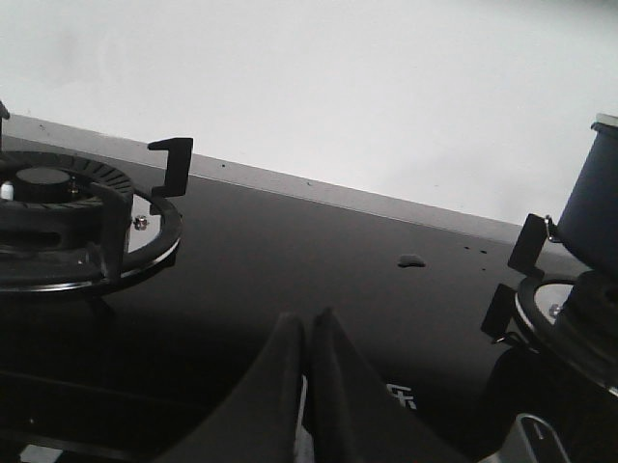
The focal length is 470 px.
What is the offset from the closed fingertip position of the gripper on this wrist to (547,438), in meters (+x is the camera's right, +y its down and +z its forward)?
(0.090, 0.052, 0.064)

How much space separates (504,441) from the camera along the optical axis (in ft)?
0.626

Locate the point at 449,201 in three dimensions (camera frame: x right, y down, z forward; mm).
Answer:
(172, -14, 585)

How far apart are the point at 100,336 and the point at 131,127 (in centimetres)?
36.8

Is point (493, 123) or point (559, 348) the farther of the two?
point (493, 123)

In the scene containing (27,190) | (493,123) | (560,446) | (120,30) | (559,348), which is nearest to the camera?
(560,446)

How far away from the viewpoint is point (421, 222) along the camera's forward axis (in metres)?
0.512

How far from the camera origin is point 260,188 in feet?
1.634

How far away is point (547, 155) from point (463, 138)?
0.337 feet

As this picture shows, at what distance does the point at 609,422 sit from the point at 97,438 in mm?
260

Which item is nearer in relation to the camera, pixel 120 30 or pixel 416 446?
pixel 416 446

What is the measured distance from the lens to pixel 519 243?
401 millimetres

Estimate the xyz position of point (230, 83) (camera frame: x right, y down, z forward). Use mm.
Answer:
(-89, -144, 534)

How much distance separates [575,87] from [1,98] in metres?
0.646

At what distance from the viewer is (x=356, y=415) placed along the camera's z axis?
2.86 inches

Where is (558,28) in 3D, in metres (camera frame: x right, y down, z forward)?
(0.269, -0.199, 0.519)

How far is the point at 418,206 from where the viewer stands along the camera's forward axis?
56.7cm

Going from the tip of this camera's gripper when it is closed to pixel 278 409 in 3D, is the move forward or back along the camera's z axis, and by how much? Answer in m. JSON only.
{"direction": "back", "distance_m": 0.043}

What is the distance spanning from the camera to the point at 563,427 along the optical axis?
250mm

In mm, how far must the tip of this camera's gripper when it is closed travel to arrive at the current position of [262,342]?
150

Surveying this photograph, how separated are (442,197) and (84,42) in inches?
17.45

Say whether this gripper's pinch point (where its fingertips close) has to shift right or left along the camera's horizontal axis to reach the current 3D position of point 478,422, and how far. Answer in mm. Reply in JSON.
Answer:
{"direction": "right", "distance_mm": 84}

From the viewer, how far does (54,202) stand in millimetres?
303

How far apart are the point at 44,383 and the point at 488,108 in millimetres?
504

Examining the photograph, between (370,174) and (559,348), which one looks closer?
(559,348)

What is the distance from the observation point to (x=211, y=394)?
8.56 inches

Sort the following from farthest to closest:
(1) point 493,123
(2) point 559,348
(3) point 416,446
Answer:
1. (1) point 493,123
2. (2) point 559,348
3. (3) point 416,446
